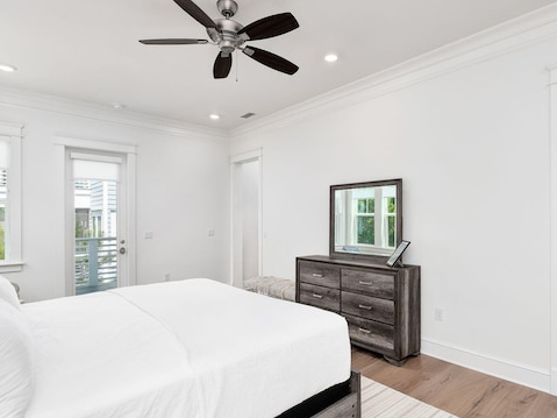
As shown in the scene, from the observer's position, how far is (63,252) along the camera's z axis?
4.36 metres

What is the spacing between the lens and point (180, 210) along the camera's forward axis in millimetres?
5335

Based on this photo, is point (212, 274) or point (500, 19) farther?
point (212, 274)

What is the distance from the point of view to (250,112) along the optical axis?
4781mm

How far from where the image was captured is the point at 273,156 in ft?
16.1

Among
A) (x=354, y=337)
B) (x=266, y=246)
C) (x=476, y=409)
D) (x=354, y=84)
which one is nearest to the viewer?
(x=476, y=409)

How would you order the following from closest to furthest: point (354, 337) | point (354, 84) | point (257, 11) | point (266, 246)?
point (257, 11) → point (354, 337) → point (354, 84) → point (266, 246)

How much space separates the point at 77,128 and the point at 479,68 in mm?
4659

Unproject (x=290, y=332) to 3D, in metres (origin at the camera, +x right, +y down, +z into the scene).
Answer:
(0.07, 0.64, 1.69)

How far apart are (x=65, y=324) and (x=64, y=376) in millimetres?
745

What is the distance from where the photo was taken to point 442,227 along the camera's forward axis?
2904 millimetres

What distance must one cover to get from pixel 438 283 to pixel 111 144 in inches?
176

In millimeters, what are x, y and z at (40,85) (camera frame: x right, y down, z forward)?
(-2646, -1378, 4012)

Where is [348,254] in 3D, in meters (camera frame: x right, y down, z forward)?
(0.80, 0.51, 3.64)

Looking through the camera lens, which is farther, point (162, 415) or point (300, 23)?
point (300, 23)

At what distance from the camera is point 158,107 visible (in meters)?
4.67

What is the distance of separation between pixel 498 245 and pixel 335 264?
4.84 feet

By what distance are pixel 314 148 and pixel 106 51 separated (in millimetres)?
2374

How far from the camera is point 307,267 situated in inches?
144

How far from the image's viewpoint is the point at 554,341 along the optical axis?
219 cm

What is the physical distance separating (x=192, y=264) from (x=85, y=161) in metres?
2.07

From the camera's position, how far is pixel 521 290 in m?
2.39
